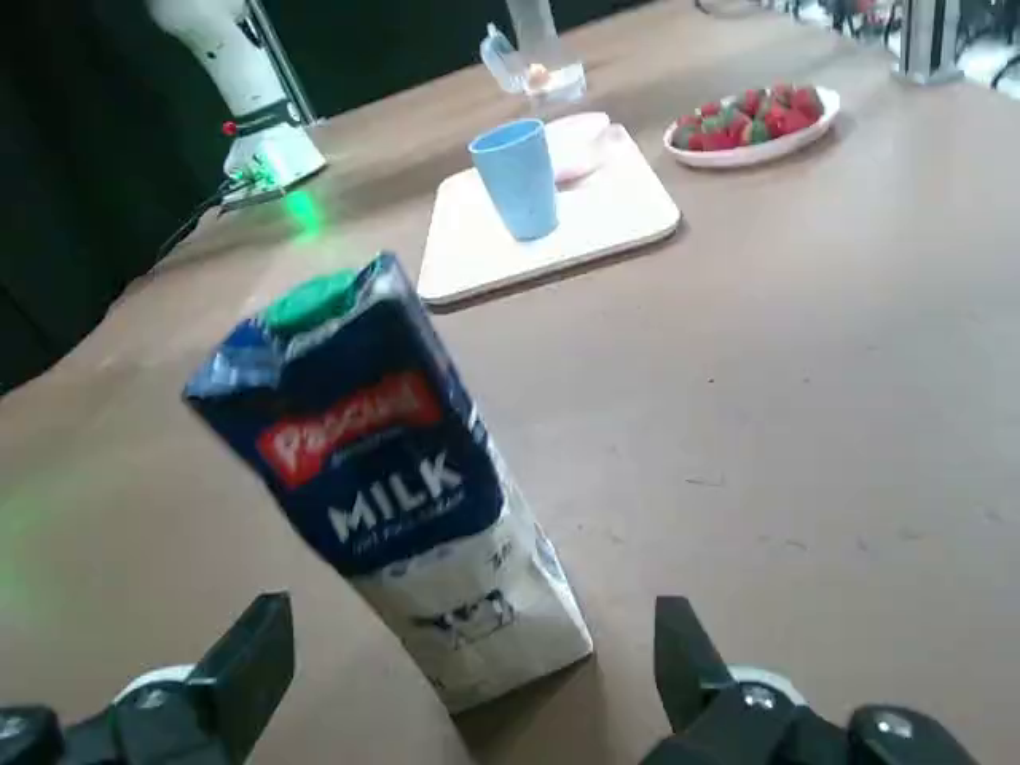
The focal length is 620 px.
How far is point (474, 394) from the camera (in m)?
0.468
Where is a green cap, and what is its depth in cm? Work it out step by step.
Location: (324, 298)
Endpoints: (267, 323), (351, 286)
Apparent size = sqrt((351 - 267)^2 + (323 - 286)^2) = 92 px
Actual size ≈ 3.0 cm
Distance = focal length * actual size / apparent size = 620 * 3.0 / 92 = 20.2 cm
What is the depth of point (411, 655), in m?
0.247
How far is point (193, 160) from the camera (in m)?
1.265
